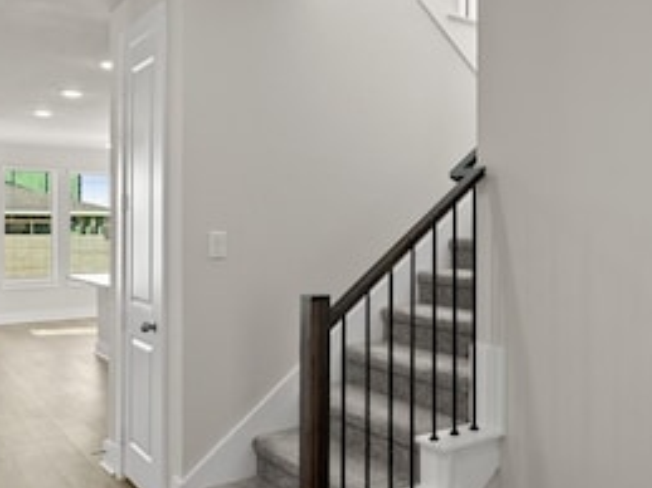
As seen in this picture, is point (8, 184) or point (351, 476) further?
point (8, 184)

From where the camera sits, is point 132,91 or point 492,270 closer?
point 492,270

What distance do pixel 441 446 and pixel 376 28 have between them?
88.3 inches

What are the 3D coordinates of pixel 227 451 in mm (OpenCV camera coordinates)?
(-415, 952, 3265)

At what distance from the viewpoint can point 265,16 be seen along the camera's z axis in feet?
11.0

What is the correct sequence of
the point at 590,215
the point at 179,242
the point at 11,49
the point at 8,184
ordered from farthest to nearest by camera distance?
1. the point at 8,184
2. the point at 11,49
3. the point at 179,242
4. the point at 590,215

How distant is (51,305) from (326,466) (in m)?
9.14

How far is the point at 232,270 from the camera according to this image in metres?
3.29

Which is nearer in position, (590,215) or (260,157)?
(590,215)

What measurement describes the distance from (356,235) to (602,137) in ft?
5.33

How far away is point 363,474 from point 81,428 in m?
2.81

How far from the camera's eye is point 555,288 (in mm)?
2372

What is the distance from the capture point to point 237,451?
329cm

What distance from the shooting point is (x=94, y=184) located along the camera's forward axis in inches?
431

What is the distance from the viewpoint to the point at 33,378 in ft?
21.9

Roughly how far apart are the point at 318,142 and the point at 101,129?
6.25m

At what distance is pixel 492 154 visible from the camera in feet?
8.77

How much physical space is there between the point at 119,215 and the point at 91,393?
2.51 meters

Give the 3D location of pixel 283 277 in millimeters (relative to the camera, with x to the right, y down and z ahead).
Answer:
(-176, 166, 3418)

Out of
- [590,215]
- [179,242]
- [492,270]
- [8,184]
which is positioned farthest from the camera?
[8,184]

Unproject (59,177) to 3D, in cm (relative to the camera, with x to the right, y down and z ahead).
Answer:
(-366, -95, 1064)

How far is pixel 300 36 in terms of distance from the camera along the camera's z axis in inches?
136

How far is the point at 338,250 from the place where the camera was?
356cm
